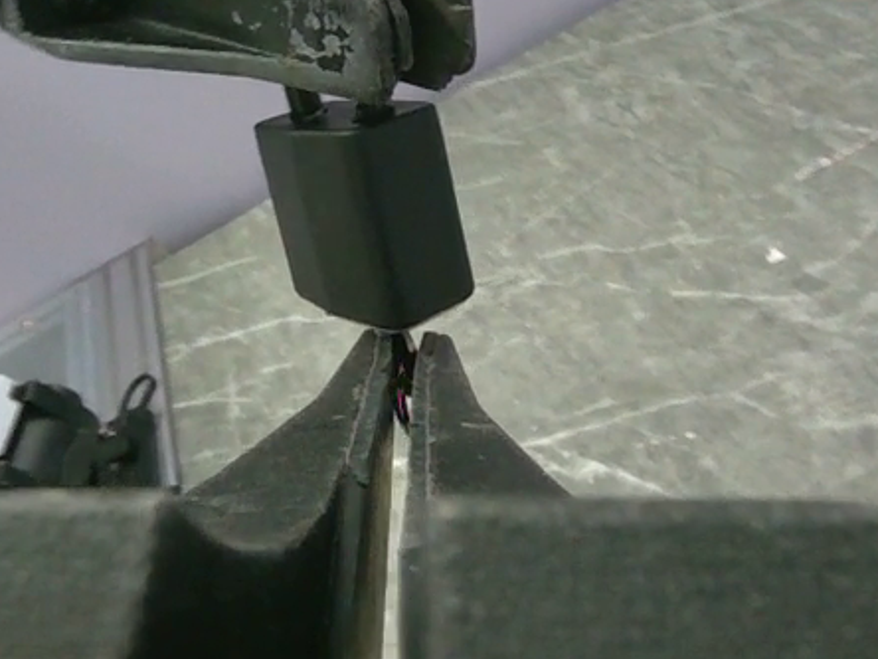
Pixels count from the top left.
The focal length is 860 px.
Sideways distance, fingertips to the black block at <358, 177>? left by 0.6 centimetres
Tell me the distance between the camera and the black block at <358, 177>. about 12.0 centimetres
